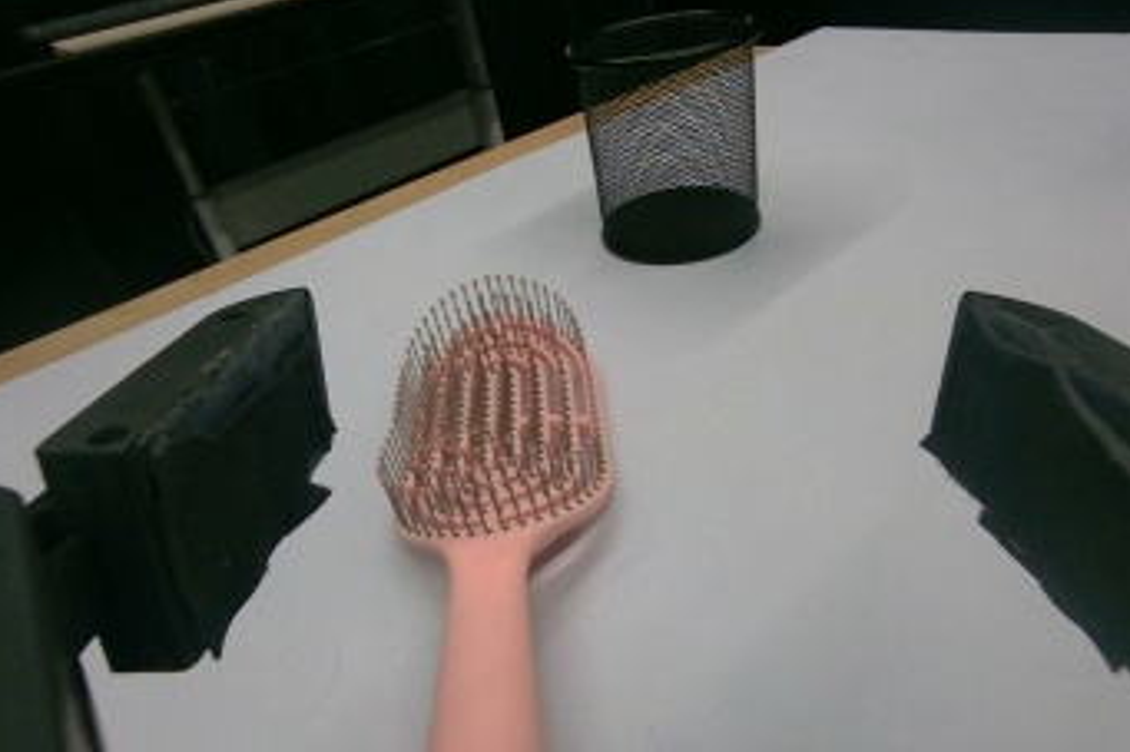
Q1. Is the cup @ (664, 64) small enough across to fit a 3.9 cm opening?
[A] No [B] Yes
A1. [A]

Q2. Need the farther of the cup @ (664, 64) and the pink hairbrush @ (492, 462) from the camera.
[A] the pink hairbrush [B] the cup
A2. [B]

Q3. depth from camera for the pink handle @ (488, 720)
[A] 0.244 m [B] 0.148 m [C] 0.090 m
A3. [B]

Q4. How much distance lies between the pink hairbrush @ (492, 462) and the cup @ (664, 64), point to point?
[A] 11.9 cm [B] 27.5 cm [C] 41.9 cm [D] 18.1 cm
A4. [D]

